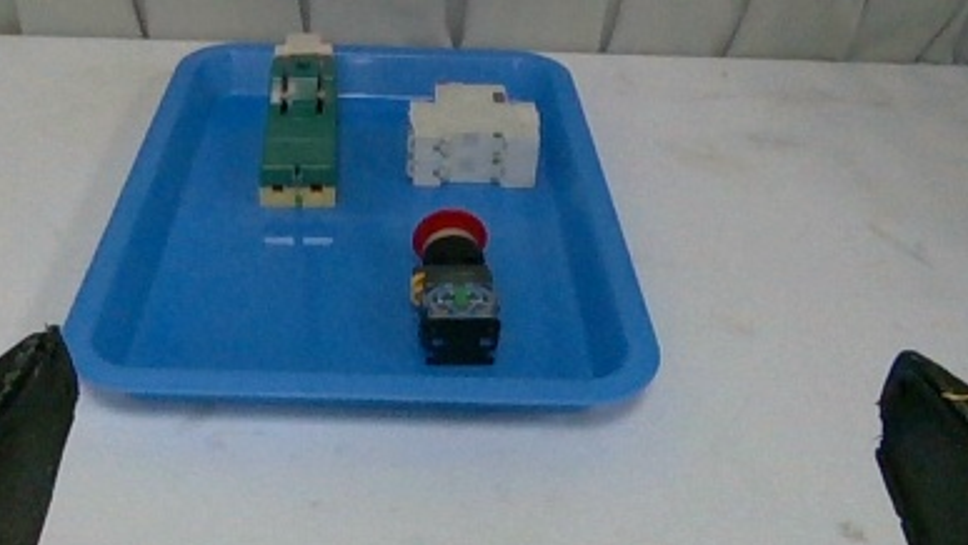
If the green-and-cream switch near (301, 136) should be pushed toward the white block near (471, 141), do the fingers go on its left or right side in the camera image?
Left

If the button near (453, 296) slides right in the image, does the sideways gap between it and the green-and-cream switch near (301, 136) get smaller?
No

